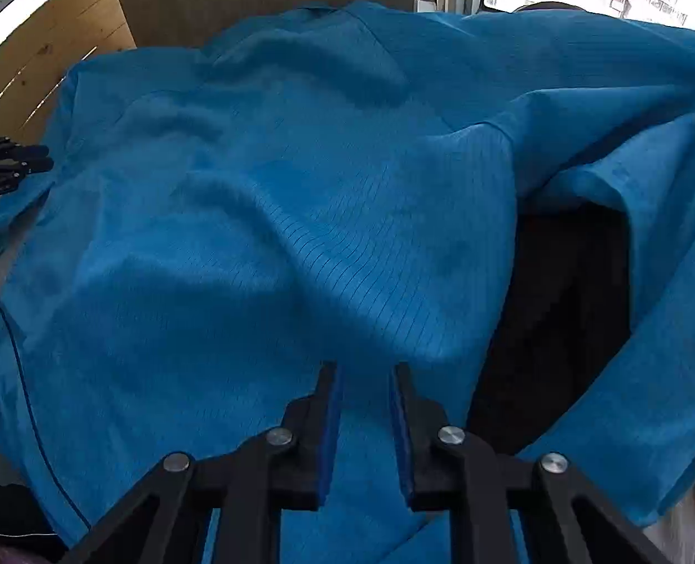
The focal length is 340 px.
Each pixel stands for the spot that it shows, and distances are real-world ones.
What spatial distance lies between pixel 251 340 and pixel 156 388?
0.287ft

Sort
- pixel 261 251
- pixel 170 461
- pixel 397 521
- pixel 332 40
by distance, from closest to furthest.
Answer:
pixel 170 461
pixel 397 521
pixel 261 251
pixel 332 40

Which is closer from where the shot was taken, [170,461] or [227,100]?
[170,461]

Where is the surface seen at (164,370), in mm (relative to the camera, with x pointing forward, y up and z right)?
(216, -64, -134)

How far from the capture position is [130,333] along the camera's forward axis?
0.737 feet

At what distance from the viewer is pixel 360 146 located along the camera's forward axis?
28.6cm

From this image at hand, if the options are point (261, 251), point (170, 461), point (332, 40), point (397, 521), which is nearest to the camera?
point (170, 461)

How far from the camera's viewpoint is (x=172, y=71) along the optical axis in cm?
39.6

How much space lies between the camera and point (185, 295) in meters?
0.223

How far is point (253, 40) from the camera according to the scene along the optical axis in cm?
34.1

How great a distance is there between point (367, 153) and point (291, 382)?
19.6 cm

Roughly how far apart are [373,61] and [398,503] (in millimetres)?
380

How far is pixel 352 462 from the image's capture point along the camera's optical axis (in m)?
0.175

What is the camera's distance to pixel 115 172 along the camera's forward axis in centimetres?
32.4

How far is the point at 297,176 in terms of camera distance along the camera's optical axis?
0.274m

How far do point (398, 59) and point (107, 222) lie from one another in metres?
0.341

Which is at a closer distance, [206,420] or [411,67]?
[206,420]

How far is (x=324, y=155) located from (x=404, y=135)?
2.91 inches

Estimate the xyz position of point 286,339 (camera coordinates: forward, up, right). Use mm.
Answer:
(211, -36, -38)

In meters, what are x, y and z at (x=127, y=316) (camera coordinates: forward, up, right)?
(0.227, -0.027, -0.173)

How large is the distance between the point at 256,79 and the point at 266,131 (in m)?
0.108

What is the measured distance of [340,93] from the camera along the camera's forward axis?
1.039ft
